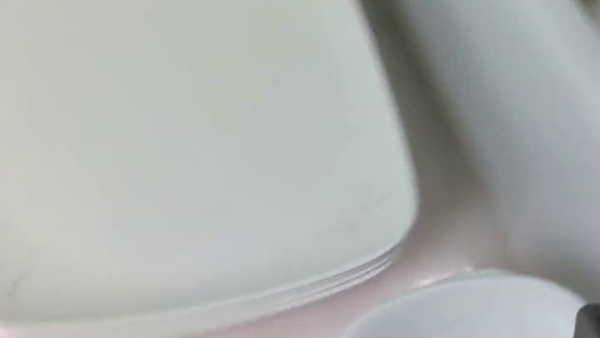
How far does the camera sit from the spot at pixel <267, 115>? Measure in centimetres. 40.1 centimetres
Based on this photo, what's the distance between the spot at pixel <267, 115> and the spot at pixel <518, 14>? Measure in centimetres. 14.0 centimetres
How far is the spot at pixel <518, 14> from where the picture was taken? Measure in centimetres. 33.4 centimetres
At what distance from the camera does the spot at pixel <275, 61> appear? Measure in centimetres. 41.2 centimetres
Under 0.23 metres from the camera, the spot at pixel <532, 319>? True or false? False
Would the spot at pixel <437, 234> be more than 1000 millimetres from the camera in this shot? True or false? False
